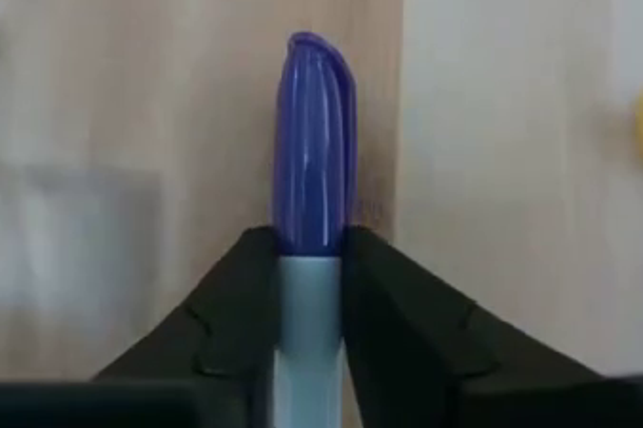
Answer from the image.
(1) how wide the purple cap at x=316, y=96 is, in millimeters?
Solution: about 13 millimeters
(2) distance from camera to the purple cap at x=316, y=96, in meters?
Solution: about 0.098 meters
